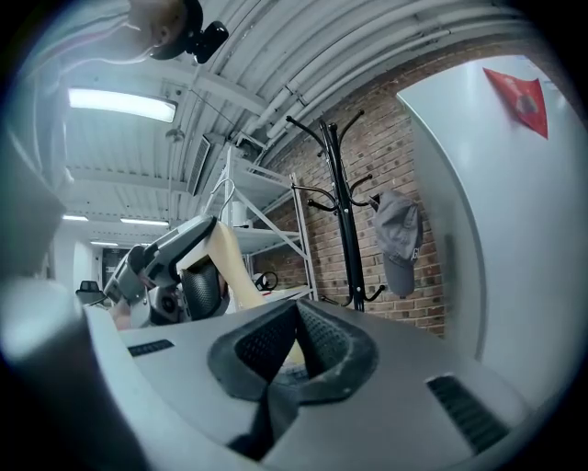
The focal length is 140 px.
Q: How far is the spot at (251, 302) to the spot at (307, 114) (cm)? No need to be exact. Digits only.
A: 164
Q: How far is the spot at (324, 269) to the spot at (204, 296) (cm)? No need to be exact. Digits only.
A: 98
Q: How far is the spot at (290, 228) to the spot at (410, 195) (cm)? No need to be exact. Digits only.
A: 101
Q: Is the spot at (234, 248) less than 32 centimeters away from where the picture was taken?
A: yes
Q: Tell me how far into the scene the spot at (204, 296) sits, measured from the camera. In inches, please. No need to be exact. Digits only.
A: 6
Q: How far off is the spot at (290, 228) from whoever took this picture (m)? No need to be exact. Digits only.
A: 1.36
